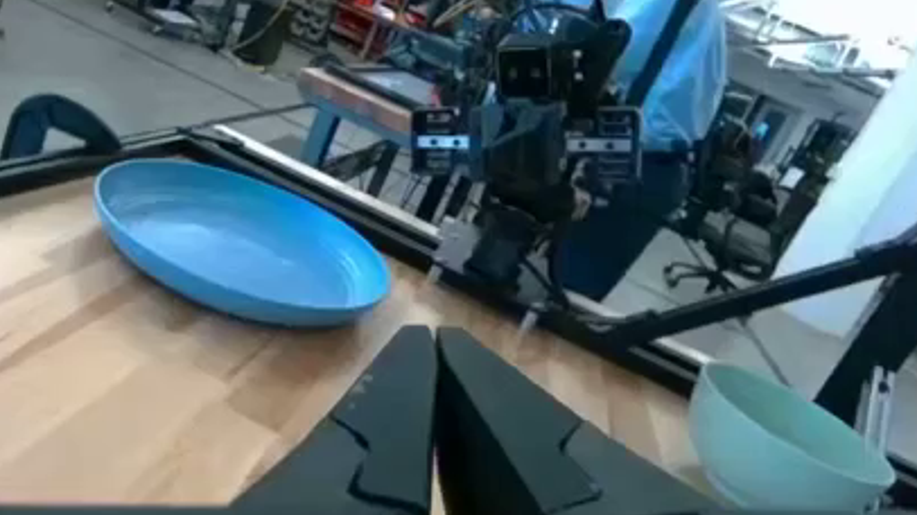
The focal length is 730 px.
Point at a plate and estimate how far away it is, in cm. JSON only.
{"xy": [240, 245], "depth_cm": 65.0}
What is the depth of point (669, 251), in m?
4.188
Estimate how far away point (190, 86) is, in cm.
410.5
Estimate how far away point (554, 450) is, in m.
0.068
